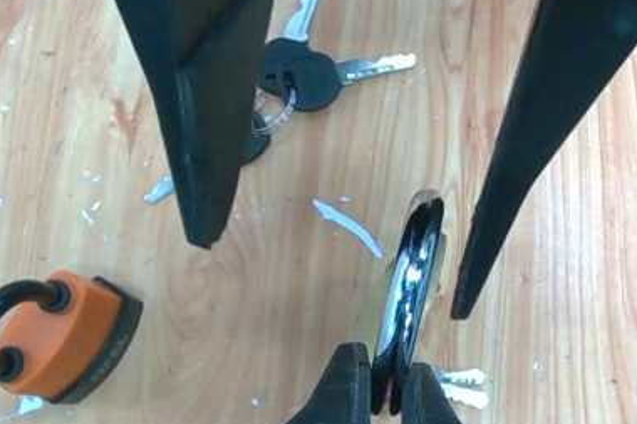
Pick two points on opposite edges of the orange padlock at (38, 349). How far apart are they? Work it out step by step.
Actual span ~ 4.2 cm
Endpoints: (17, 393), (76, 274)
Span in the image = sqrt((76 - 17)**2 + (393 - 274)**2) = 133 px
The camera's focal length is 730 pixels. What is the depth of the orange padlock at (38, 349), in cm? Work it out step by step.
Depth = focal length * actual span / span in the image = 730 * 4.2 / 133 = 23.1 cm
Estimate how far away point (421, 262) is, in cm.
12.8
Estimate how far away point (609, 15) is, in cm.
10.4
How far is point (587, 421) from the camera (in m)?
0.256
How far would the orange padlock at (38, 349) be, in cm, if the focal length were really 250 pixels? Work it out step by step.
Depth = focal length * actual span / span in the image = 250 * 4.2 / 133 = 7.9 cm
